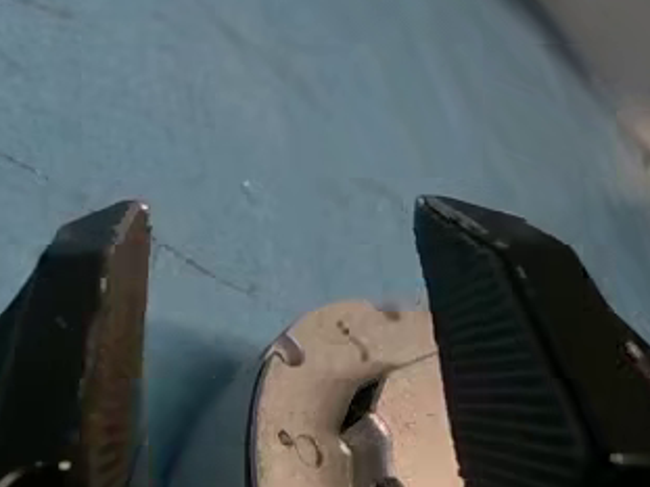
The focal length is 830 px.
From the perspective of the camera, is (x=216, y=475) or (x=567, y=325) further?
(x=216, y=475)

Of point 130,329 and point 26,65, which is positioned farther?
point 26,65

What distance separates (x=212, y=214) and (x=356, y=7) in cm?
19.4

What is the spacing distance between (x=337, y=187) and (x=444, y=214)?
16.3cm

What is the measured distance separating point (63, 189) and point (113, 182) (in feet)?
0.052

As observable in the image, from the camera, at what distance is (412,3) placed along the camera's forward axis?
45.0cm

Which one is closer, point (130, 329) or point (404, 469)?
point (130, 329)

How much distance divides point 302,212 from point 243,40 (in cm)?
5.9

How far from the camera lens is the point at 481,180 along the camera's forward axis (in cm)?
41.5

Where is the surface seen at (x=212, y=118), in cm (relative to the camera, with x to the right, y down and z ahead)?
(-3.1, -3.4, 22.2)

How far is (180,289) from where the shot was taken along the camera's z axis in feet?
0.599

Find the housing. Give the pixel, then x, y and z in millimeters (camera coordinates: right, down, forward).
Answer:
(331, 477), at (0, 40, 146)

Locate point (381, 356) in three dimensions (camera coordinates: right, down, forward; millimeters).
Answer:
(11, 23, 174)

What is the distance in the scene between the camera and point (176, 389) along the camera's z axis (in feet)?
0.559

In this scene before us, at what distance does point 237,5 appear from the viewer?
0.866ft

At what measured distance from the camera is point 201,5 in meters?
0.243

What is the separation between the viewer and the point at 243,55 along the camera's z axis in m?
0.253

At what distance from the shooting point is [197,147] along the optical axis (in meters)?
0.210
